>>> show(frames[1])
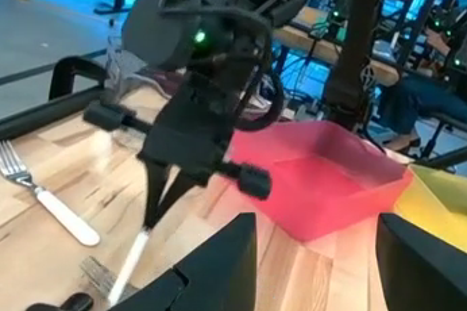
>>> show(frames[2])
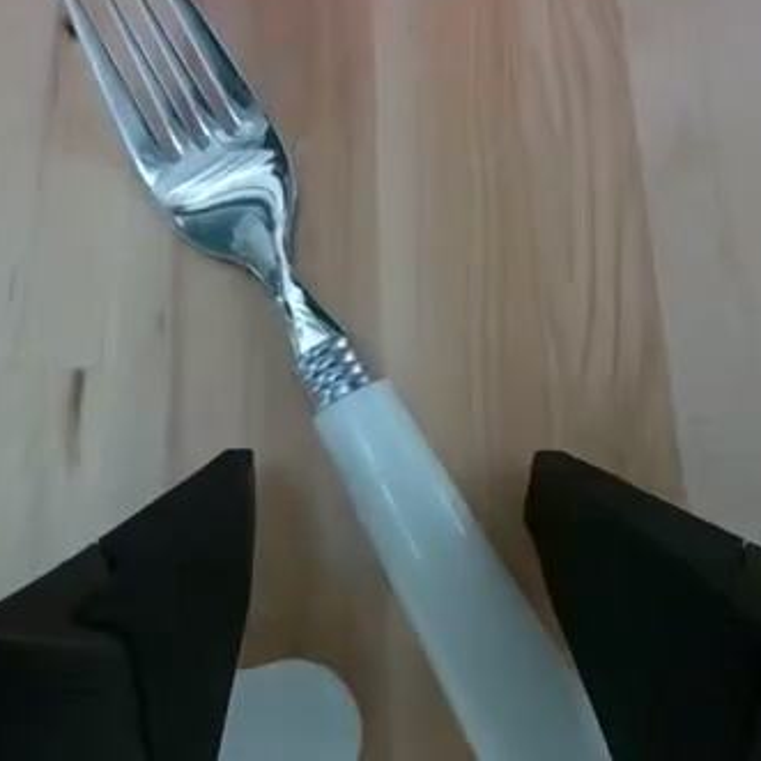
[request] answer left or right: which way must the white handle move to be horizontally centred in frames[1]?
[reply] right
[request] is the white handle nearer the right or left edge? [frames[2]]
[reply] right
